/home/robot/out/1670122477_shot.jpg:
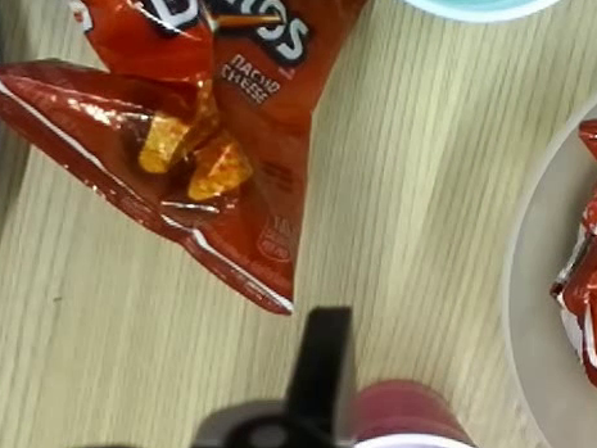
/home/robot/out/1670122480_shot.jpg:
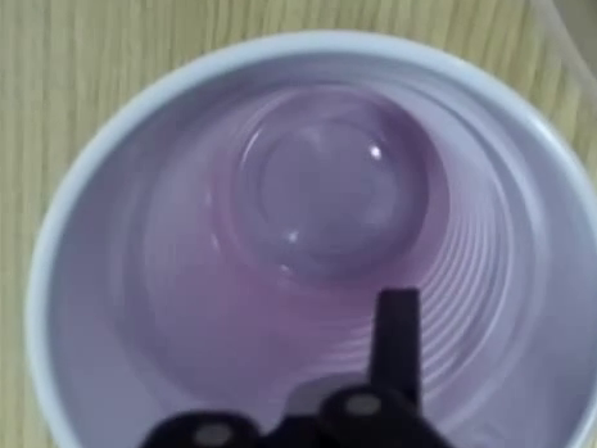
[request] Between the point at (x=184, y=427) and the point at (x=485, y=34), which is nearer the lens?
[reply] point at (x=184, y=427)
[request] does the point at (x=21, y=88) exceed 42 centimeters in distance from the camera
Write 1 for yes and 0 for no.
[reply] 0
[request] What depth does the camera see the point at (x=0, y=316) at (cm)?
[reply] 27.6
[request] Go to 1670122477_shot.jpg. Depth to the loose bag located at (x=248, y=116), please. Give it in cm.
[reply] 34.8
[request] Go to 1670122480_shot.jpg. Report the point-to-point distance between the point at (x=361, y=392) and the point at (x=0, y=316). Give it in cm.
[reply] 17.7
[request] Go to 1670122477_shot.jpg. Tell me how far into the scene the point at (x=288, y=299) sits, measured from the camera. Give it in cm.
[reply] 34.8
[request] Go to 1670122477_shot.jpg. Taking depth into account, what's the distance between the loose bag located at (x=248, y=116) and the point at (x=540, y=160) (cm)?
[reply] 13.6
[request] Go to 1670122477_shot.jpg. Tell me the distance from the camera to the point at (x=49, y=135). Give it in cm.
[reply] 30.6
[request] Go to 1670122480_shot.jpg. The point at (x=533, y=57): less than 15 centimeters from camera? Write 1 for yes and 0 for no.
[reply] 0
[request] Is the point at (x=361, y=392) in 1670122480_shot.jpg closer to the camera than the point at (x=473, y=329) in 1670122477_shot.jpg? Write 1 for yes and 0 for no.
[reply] 1
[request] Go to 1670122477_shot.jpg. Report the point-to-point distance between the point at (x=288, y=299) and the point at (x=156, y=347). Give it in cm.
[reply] 10.1
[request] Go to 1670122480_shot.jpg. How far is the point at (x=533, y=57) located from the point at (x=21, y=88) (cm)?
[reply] 13.7
